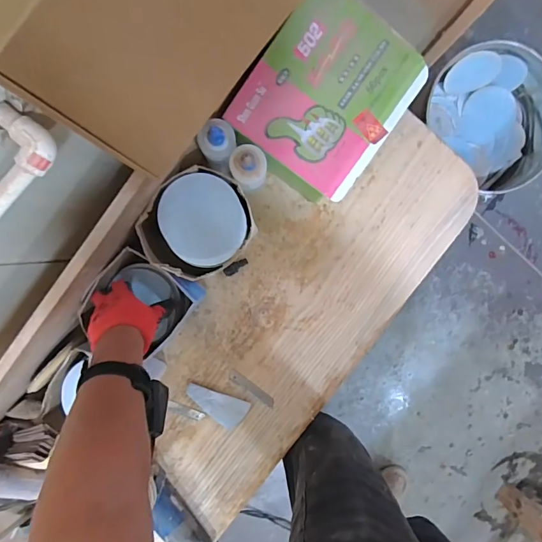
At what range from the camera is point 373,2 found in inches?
27.35

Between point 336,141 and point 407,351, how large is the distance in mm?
838

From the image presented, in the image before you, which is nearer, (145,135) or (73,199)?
(145,135)

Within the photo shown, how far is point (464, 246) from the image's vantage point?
120.5 centimetres

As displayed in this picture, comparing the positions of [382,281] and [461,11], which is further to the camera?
[382,281]

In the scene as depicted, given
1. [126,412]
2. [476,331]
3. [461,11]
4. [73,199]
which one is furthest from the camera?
[476,331]

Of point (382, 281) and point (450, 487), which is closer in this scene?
point (382, 281)

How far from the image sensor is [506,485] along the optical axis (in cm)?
124.0

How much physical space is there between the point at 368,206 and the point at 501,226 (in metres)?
0.70

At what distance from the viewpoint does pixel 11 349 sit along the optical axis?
52.7 cm

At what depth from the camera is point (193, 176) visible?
23.42 inches

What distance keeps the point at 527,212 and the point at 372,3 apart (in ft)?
2.83

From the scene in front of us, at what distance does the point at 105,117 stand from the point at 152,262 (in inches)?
10.47

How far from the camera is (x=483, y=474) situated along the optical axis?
124.0 centimetres

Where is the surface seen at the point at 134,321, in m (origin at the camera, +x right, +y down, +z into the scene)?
(-0.181, 0.070, 0.550)

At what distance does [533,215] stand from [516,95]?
45.0cm

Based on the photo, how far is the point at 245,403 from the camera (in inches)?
29.25

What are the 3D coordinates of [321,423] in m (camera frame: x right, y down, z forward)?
(0.103, 0.306, 0.779)

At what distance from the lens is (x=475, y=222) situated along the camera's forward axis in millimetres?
1208

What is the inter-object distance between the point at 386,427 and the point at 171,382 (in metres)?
0.80

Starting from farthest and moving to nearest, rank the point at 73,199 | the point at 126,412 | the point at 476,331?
1. the point at 476,331
2. the point at 73,199
3. the point at 126,412

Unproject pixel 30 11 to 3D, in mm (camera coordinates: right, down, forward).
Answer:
(-139, -150, 261)

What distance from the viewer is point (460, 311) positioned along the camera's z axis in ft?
4.00
